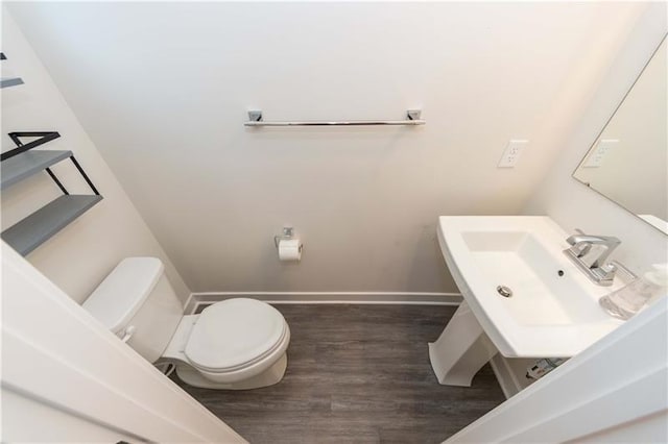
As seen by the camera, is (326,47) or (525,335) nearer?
(525,335)

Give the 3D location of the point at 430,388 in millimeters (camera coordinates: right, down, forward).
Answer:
(516, 890, 1401)

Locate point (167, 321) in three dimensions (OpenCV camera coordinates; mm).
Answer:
(-761, 456, 1198)

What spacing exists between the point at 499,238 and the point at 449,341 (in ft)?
1.93

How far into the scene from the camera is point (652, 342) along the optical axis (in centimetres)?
32

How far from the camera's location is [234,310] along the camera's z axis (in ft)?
4.24

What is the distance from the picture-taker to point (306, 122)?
103 centimetres

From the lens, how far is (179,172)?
1199 millimetres

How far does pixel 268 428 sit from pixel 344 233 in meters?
1.04

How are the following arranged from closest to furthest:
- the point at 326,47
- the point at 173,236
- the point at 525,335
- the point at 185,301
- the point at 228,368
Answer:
1. the point at 525,335
2. the point at 326,47
3. the point at 228,368
4. the point at 173,236
5. the point at 185,301

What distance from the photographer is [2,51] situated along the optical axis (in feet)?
2.62

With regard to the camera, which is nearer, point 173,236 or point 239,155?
point 239,155

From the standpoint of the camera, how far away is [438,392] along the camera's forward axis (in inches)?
54.6

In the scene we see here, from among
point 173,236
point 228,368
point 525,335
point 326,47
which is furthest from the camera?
point 173,236

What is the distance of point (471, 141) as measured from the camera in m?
1.09

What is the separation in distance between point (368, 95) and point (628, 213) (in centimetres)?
95

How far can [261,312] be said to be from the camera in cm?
128

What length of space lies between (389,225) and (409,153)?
16.1 inches

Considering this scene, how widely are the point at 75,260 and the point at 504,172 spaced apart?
1822 millimetres

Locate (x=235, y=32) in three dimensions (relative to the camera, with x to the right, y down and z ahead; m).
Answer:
(-0.32, -0.62, 0.86)

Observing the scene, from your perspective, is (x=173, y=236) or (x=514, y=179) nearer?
(x=514, y=179)

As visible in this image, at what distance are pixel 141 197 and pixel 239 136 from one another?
635mm

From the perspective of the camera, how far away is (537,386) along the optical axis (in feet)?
1.76
